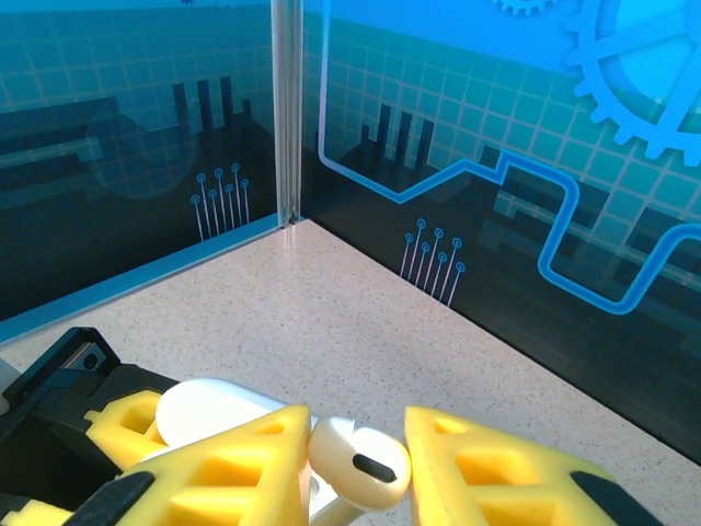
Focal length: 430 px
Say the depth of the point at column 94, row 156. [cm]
65.3cm
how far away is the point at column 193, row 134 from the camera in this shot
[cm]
75.1cm
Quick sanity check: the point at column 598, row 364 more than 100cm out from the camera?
No
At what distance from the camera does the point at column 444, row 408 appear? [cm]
59.5cm
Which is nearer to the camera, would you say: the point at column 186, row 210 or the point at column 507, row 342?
The point at column 507, row 342
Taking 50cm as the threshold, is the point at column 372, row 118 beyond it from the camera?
Yes
